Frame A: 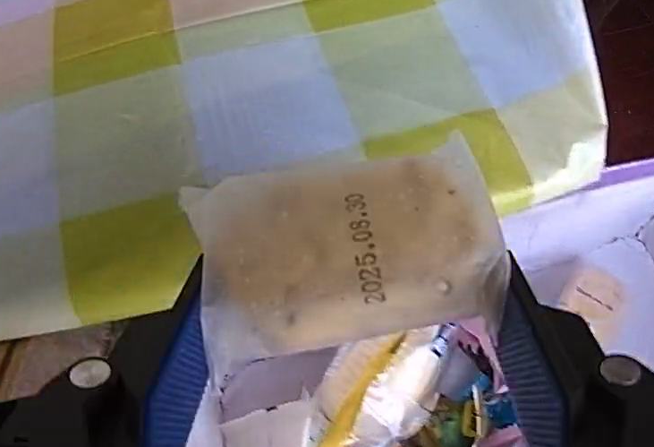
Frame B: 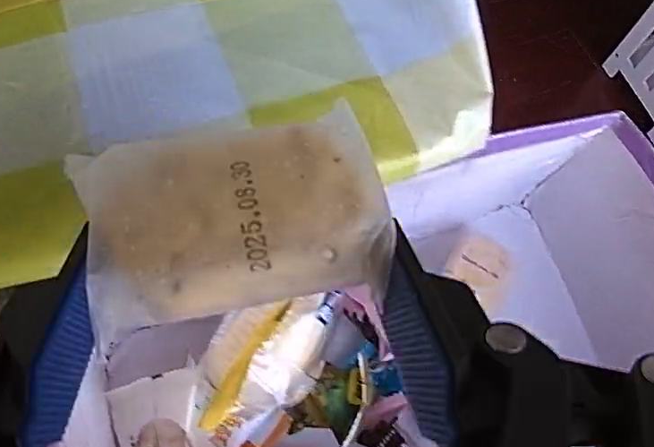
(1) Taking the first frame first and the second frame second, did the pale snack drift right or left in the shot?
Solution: left
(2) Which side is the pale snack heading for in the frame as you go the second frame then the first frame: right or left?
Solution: right
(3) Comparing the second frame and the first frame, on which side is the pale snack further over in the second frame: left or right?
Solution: left
